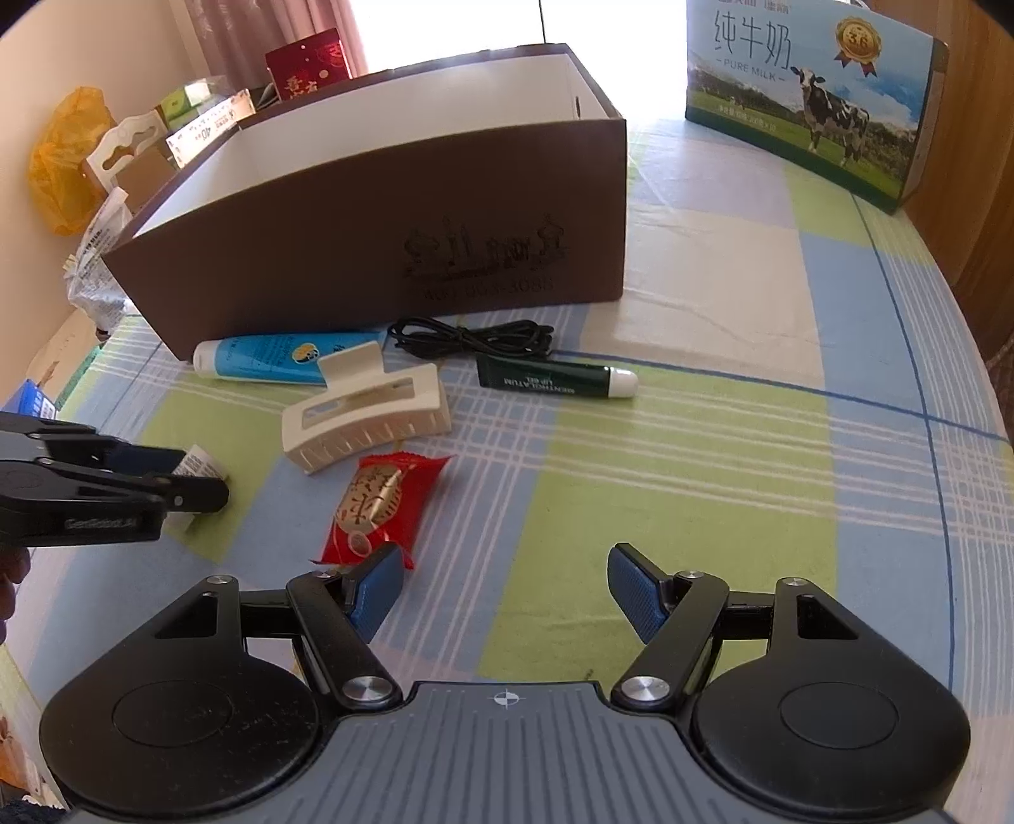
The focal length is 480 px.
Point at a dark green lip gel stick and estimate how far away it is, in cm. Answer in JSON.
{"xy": [554, 380], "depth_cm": 24.1}
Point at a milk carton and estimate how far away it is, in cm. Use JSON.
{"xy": [805, 101], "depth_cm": 30.8}
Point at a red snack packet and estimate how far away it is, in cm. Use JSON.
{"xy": [380, 501], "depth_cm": 19.1}
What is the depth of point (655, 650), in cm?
6.8
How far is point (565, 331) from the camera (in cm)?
27.2
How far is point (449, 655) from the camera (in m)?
0.180
